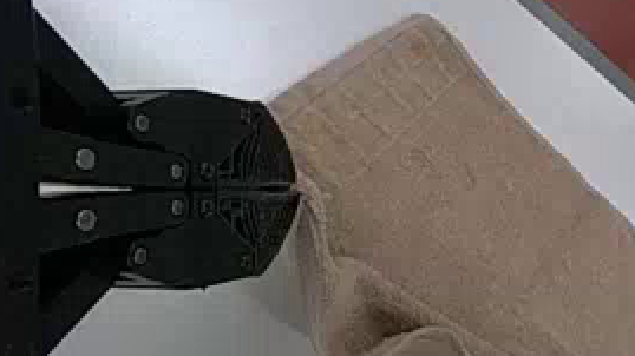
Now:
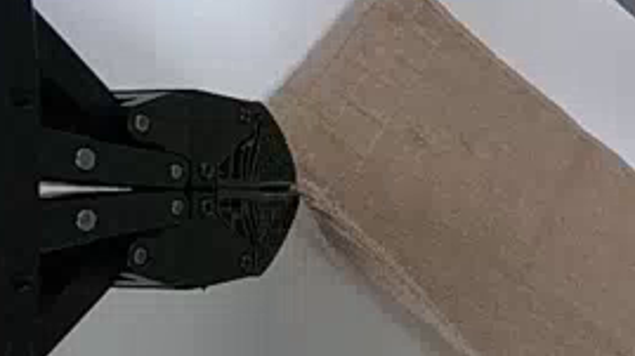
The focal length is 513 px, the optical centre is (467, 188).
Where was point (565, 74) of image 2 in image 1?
[587, 169]
